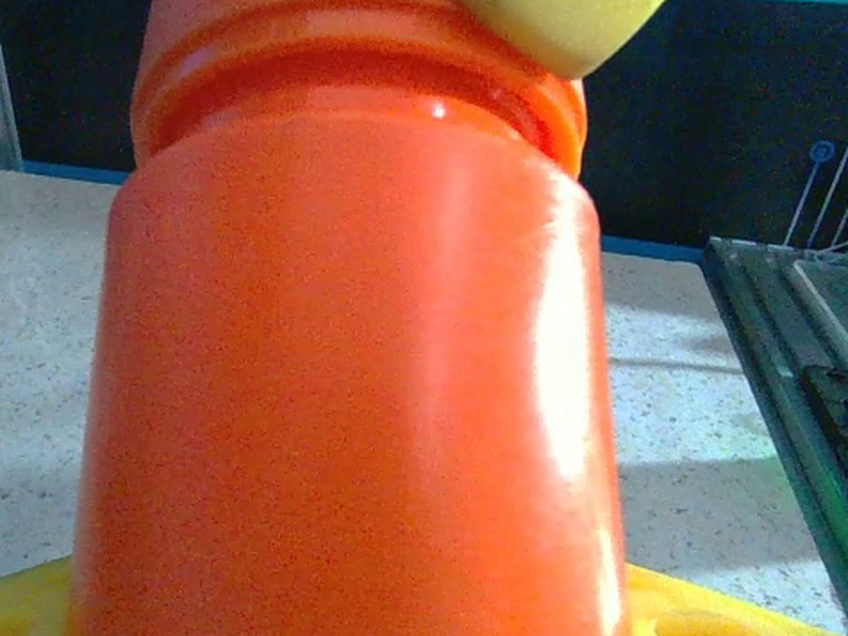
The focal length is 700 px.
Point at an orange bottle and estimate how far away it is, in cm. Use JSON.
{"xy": [350, 543], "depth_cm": 4.9}
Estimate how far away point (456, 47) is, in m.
0.061
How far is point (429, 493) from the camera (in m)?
0.050
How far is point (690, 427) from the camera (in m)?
0.391
